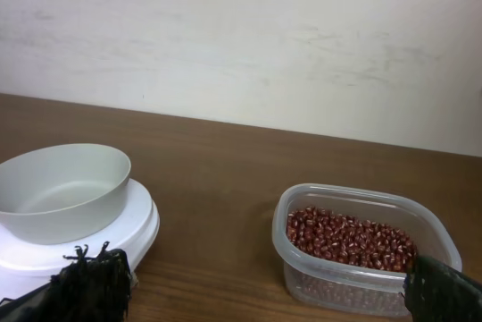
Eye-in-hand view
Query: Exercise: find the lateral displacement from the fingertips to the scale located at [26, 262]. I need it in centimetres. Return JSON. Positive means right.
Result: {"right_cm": -21}
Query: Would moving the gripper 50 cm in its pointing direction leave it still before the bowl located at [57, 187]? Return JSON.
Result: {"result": false}
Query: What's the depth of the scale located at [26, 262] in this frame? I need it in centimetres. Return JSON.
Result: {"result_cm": 24}
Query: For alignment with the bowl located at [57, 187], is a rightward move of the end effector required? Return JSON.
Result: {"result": false}
